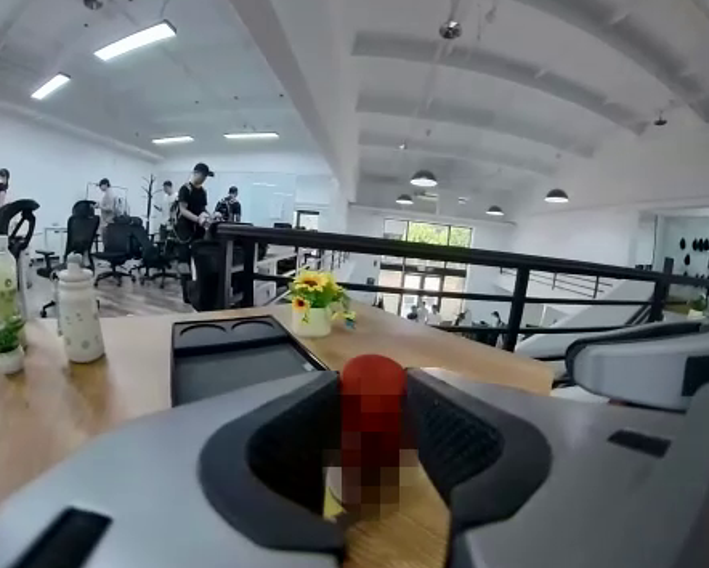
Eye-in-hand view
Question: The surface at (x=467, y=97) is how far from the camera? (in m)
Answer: The surface at (x=467, y=97) sits about 3.15m away.

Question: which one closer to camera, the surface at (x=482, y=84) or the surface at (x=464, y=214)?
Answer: The surface at (x=482, y=84), I think.

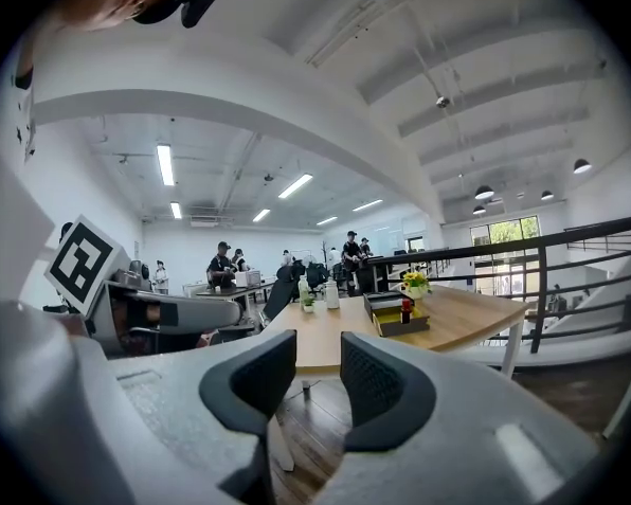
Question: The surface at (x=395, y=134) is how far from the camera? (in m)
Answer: The surface at (x=395, y=134) sits about 2.79m away.

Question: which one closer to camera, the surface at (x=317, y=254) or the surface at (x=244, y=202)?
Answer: The surface at (x=244, y=202), I think.

